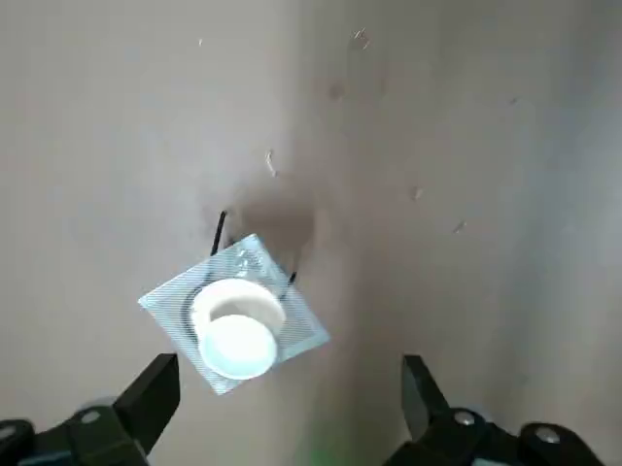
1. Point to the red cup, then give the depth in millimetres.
I don't see any red cup in this image.
